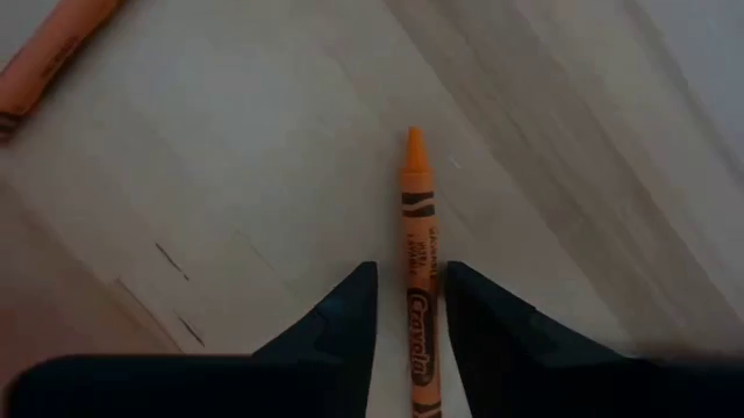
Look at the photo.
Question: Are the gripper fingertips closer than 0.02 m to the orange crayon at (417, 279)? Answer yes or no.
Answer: yes

